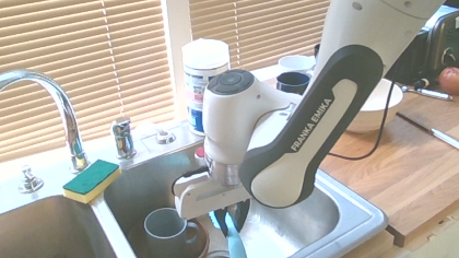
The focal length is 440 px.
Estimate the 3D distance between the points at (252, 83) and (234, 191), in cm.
22.2
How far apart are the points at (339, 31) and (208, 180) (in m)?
0.348
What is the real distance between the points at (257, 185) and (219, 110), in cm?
12.3
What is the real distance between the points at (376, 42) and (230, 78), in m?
0.233
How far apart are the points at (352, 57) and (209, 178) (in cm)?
34.7
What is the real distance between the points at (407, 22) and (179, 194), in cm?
43.5
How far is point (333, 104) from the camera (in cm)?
47.8
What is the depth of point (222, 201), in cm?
73.4
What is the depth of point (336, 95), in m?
0.473
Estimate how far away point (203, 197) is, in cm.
71.2
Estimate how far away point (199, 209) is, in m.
0.718
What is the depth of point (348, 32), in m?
0.466
